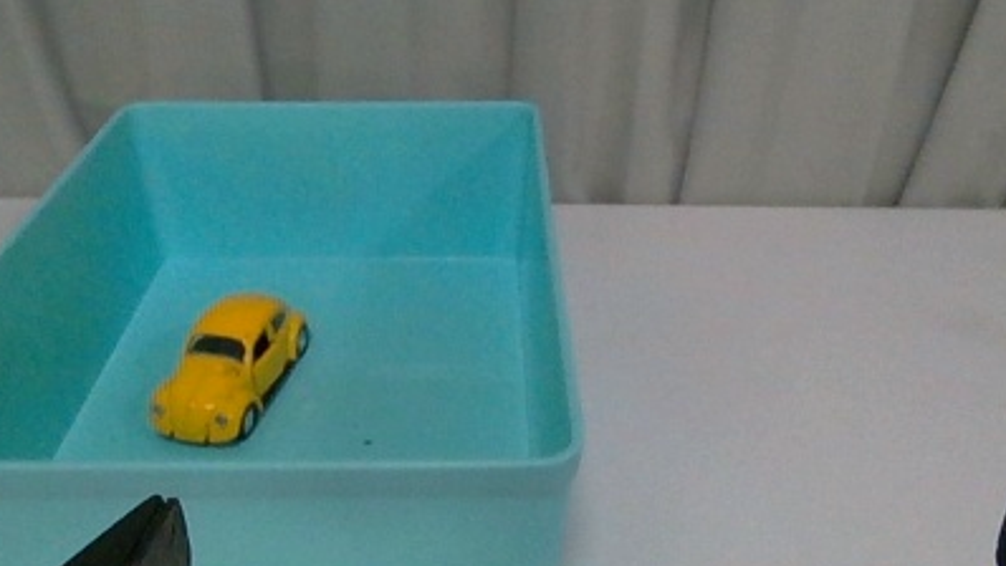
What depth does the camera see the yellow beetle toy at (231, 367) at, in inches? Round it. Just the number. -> 18
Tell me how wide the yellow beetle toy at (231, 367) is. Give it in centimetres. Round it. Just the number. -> 5
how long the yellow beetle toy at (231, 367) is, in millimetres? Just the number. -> 83
